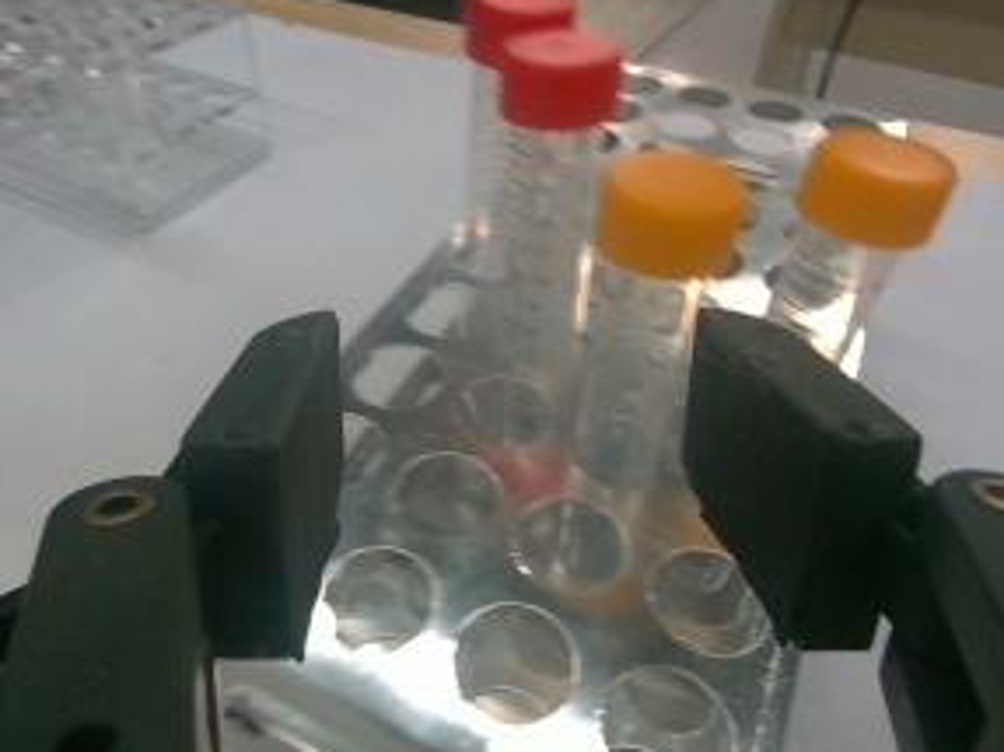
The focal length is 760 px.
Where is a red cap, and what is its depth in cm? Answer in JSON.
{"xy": [515, 1], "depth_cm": 13.9}
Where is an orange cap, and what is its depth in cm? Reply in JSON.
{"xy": [879, 180], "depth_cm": 11.1}
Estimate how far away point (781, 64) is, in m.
1.442
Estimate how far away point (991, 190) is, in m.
0.352
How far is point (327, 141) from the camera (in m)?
0.385
